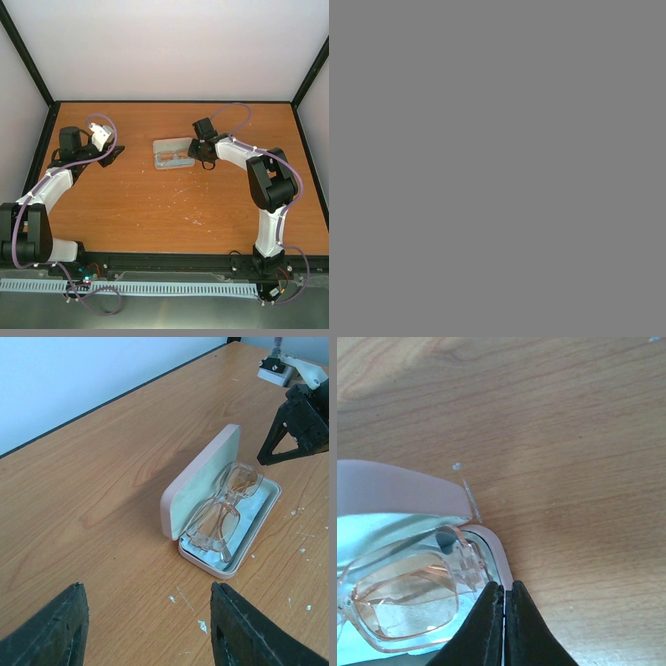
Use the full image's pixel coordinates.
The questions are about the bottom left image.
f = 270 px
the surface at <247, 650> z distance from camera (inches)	2.6
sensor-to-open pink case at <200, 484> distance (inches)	11.9
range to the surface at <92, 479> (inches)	15.1
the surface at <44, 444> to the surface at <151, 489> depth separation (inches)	2.2
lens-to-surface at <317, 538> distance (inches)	13.1
